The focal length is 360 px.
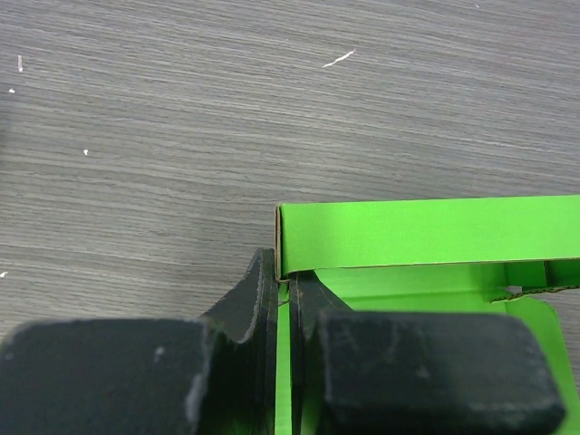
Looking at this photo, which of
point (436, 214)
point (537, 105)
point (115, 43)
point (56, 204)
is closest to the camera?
point (436, 214)

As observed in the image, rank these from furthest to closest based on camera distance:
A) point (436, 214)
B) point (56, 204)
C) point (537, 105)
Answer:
point (537, 105)
point (56, 204)
point (436, 214)

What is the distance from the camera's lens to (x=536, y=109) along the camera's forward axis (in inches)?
9.05

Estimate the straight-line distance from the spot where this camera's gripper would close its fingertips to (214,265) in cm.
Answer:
5.0

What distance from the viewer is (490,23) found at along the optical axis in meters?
0.243

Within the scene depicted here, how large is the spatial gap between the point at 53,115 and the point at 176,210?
88 mm

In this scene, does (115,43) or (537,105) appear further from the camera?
(537,105)

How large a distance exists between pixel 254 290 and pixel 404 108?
0.168 m

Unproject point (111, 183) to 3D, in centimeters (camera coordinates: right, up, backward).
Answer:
(-9.6, 1.9, -18.8)

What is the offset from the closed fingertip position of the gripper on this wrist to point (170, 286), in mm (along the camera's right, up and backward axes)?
(-57, -16, -30)

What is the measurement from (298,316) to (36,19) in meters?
0.240

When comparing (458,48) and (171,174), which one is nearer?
(171,174)

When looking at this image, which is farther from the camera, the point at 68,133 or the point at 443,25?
the point at 443,25

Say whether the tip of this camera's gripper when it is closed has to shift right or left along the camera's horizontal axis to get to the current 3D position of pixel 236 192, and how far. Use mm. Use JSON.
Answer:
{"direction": "left", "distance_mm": 26}

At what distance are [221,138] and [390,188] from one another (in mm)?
100

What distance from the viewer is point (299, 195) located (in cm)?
19.8

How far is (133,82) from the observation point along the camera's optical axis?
0.203m

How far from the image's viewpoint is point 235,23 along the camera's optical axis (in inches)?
8.68

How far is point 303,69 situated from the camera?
0.714ft

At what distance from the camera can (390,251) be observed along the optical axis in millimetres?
109

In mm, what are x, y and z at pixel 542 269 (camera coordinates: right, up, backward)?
(118, -24, -166)

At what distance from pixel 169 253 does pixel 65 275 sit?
0.051 meters

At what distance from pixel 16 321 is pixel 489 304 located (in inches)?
9.27

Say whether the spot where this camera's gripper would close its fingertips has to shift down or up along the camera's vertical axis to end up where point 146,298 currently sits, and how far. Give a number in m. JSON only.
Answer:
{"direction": "down", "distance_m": 0.021}

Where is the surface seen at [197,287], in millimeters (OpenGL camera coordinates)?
(-47, -35, -180)

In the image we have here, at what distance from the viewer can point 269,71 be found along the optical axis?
215mm

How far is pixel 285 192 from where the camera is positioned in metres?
0.197
